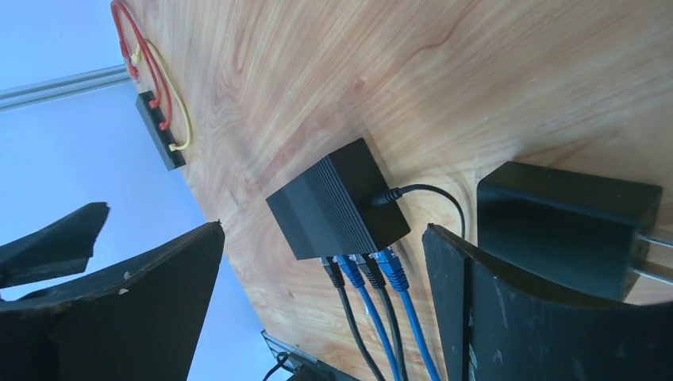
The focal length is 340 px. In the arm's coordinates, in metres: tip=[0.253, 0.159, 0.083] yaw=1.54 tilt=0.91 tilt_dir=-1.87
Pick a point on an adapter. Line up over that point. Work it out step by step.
Adapter: pixel (567, 221)
Going straight down, the gripper lands at: (422, 171)
Gap right in the image: about 0.073 m
Gap up in the image: about 0.033 m, ignoring height (the point only appears below the landing spot because of the viewpoint)
Image right, in the arm's axes = (cos(yaw), sin(yaw)) = (cos(1.54), sin(1.54)) = (0.031, 1.000)
Image up, in the arm's axes = (-sin(yaw), cos(yaw)) = (-1.000, 0.031)
Move = gap right * image right + gap up * image up = 0.073 * (0.031, 1.000) + 0.033 * (-1.000, 0.031) = (-0.031, 0.074) m
Target = tip + move = (0.253, 0.159) + (-0.031, 0.074) = (0.222, 0.233) m
Length of the move = sqrt((-0.031)^2 + 0.074^2) = 0.080 m
Lined up already (within 0.02 m)? 0.080 >= 0.02, so no
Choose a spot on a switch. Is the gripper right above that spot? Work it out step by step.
Switch: pixel (337, 202)
Going straight down, the gripper lands at: (422, 171)
Gap right in the image: about -0.038 m
Gap up in the image: about -0.032 m
Image right, in the arm's axes = (cos(yaw), sin(yaw)) = (cos(1.54), sin(1.54)) = (0.031, 1.000)
Image up, in the arm's axes = (-sin(yaw), cos(yaw)) = (-1.000, 0.031)
Move = gap right * image right + gap up * image up = -0.038 * (0.031, 1.000) + (-0.032) * (-1.000, 0.031) = (0.031, -0.039) m
Target = tip + move = (0.253, 0.159) + (0.031, -0.039) = (0.284, 0.120) m
Length of the move = sqrt(0.031^2 + (-0.039)^2) = 0.050 m
Lined up (within 0.02 m)? 0.050 >= 0.02, so no
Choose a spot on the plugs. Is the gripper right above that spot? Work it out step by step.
Plugs: pixel (371, 271)
Going straight down, the gripper lands at: (422, 171)
Gap right in the image: about -0.016 m
Gap up in the image: about -0.088 m
Image right, in the arm's axes = (cos(yaw), sin(yaw)) = (cos(1.54), sin(1.54)) = (0.031, 1.000)
Image up, in the arm's axes = (-sin(yaw), cos(yaw)) = (-1.000, 0.031)
Move = gap right * image right + gap up * image up = -0.016 * (0.031, 1.000) + (-0.088) * (-1.000, 0.031) = (0.088, -0.019) m
Target = tip + move = (0.253, 0.159) + (0.088, -0.019) = (0.341, 0.140) m
Length of the move = sqrt(0.088^2 + (-0.019)^2) = 0.090 m
Lined up (within 0.02 m)? 0.090 >= 0.02, so no
